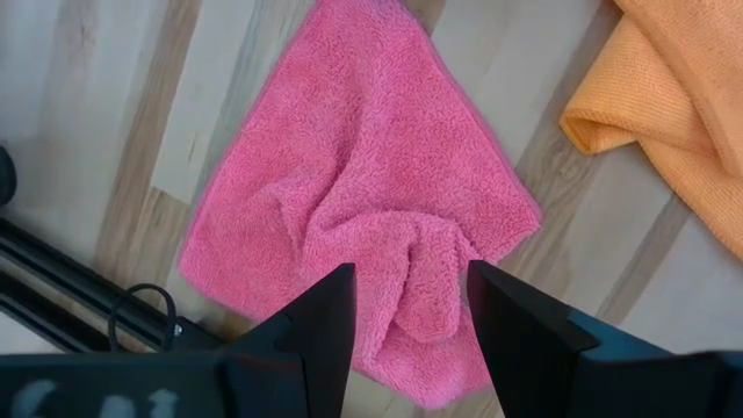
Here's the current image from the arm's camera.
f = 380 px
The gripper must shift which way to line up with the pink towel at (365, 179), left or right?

Pretty sure it's left.

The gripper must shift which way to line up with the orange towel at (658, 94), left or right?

Pretty sure it's right.

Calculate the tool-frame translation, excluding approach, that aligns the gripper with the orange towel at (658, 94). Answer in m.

It's 0.14 m right and 0.05 m up in the gripper's frame.

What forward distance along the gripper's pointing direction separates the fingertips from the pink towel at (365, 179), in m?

0.16 m forward.

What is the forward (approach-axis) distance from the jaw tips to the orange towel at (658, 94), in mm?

It's 117 mm.

